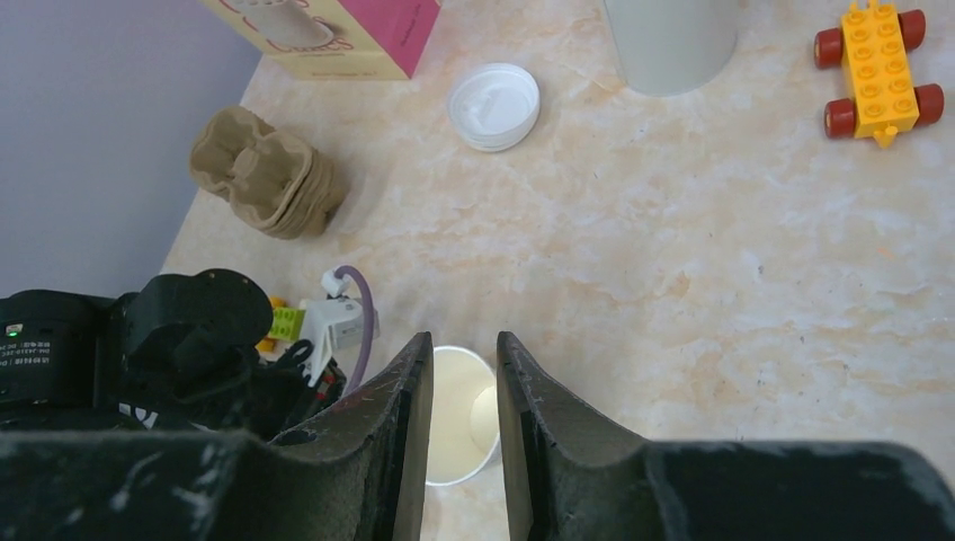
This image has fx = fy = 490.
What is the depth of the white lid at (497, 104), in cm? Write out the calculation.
Actual span ~ 8.8 cm
Edges: (457, 129), (535, 82)
Apparent span = sqrt((535 - 457)**2 + (129 - 82)**2) = 91 px
Distance from the camera = focal length * actual span / apparent span = 490 * 8.8 / 91 = 47.4 cm
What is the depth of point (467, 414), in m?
0.380
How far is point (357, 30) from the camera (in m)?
0.517
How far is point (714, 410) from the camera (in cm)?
34.4
